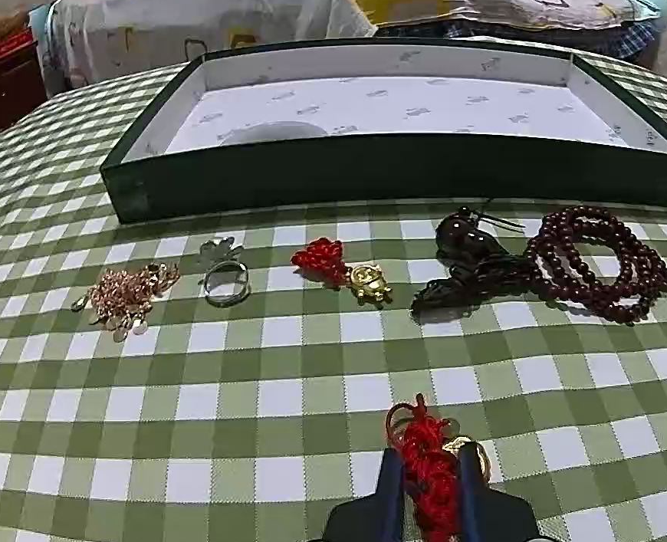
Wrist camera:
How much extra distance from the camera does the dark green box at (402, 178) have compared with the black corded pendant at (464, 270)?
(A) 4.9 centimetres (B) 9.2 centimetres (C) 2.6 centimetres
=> A
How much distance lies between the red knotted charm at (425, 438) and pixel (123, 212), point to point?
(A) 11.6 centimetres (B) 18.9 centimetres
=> B
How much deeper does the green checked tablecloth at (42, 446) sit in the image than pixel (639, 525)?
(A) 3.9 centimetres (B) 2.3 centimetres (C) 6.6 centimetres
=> A
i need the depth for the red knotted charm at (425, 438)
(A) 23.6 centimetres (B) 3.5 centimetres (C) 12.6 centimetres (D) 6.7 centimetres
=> C
